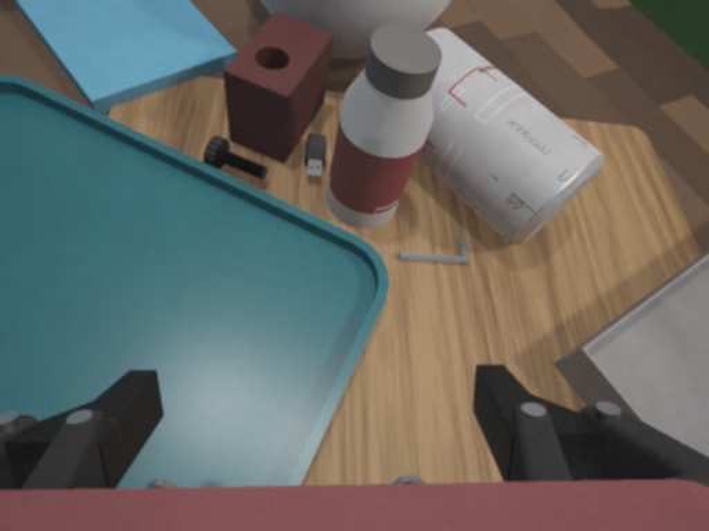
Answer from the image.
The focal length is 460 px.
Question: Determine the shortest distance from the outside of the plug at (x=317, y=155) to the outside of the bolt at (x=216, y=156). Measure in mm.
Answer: 22 millimetres

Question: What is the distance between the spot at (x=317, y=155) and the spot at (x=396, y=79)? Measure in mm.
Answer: 98 millimetres

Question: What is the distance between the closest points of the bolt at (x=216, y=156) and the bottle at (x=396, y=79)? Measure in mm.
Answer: 35 millimetres

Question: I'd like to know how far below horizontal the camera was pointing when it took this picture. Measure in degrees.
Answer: 60 degrees

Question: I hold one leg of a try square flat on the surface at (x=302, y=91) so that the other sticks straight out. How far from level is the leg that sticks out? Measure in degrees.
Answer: 1 degree

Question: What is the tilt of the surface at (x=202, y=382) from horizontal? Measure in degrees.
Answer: 0 degrees

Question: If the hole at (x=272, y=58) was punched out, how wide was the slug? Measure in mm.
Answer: 18 millimetres

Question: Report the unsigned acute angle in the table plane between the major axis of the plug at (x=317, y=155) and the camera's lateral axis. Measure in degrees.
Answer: 89 degrees

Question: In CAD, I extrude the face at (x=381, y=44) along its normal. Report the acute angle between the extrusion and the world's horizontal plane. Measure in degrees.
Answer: 90 degrees

